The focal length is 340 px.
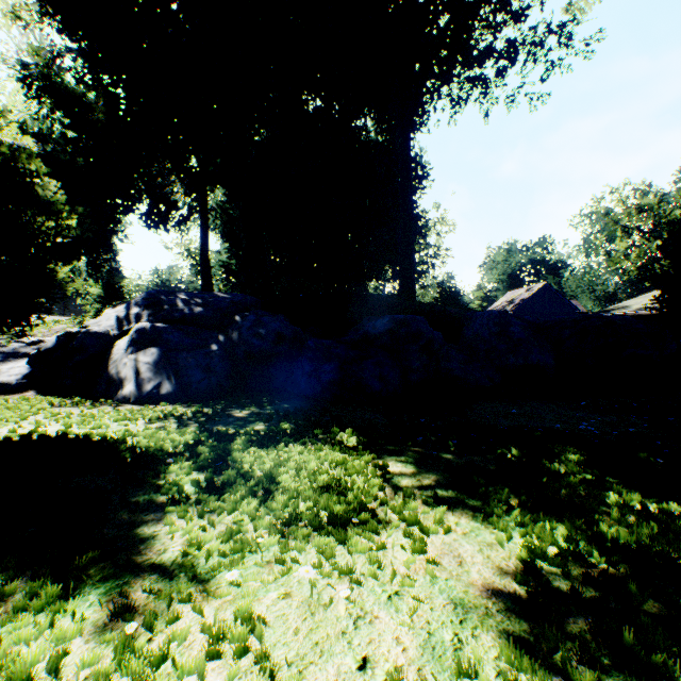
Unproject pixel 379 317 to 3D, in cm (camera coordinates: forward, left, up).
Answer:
(1040, -119, 70)

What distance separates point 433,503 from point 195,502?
6.57 feet

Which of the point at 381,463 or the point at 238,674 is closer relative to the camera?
the point at 238,674

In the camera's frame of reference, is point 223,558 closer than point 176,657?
No

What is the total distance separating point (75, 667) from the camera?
136cm

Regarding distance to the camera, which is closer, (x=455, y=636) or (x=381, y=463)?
(x=455, y=636)

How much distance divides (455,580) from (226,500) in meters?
1.80

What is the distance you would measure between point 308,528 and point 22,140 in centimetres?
754

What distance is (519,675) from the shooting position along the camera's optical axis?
1366mm

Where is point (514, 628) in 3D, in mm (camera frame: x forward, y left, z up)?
(1617, -826, -1367)

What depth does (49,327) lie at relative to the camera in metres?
10.8

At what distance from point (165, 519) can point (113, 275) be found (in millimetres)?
76561

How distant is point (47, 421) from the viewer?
5812mm

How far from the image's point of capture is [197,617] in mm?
1633

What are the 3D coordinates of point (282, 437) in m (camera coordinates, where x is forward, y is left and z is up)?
(4.86, 0.83, -1.39)

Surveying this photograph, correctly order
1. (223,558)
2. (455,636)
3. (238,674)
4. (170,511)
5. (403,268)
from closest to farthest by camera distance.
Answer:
1. (238,674)
2. (455,636)
3. (223,558)
4. (170,511)
5. (403,268)

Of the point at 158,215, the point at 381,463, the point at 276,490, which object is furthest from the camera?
the point at 158,215

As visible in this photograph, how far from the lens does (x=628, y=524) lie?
2.50 metres

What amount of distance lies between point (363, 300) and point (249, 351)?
14.5 ft

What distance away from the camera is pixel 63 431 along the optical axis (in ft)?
16.8

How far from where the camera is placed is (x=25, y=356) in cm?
928

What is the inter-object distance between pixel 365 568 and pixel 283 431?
10.3 ft

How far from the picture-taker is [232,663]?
139 cm
